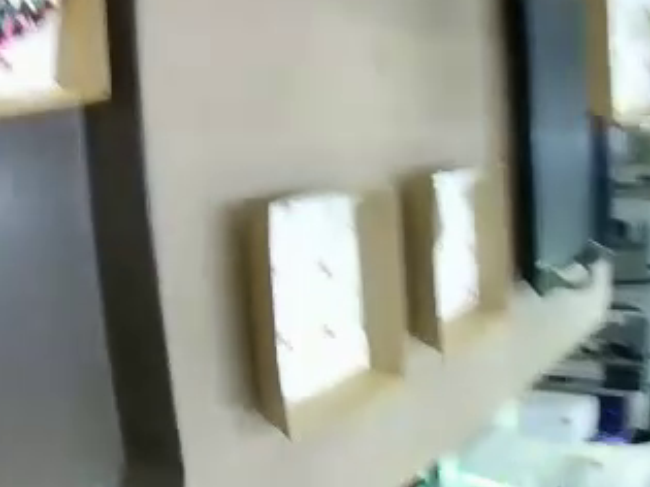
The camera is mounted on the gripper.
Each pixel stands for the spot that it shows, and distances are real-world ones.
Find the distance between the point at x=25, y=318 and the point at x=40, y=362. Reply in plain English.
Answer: Around 22mm, point to point.
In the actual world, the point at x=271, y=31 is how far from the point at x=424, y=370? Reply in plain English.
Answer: Around 318mm, point to point.
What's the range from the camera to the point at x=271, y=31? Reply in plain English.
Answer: Estimated at 472mm.
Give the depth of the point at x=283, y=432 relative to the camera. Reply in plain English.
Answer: Close to 446mm.
